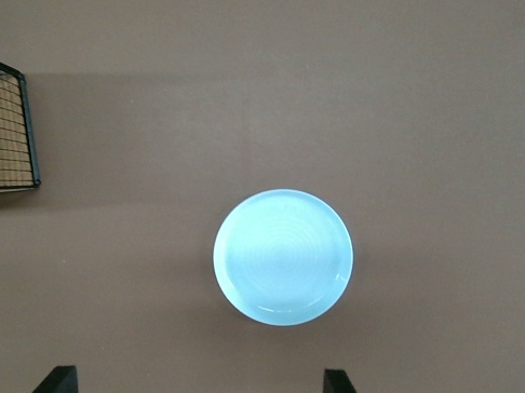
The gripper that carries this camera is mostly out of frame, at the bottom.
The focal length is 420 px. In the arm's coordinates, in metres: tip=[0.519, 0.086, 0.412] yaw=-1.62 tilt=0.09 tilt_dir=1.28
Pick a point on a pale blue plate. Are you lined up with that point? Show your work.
Pale blue plate: pixel (283, 255)
Going straight down, the gripper lands at: (247, 242)
Offset right in the picture ≈ 0.049 m
Offset up in the picture ≈ -0.018 m
Picture right, in the arm's axes = (cos(yaw), sin(yaw)) = (cos(-1.62), sin(-1.62)) = (-0.049, -0.999)
Picture up, in the arm's axes = (-sin(yaw), cos(yaw)) = (0.999, -0.049)
Move = offset right * picture right + offset up * picture up = 0.049 * (-0.049, -0.999) + (-0.018) * (0.999, -0.049) = (-0.020, -0.048) m
Target = tip + move = (0.519, 0.086) + (-0.020, -0.048) = (0.499, 0.038) m
Distance to move = sqrt((-0.020)^2 + (-0.048)^2) = 0.052 m
Lined up (within 0.02 m)? 0.052 >= 0.02, so no
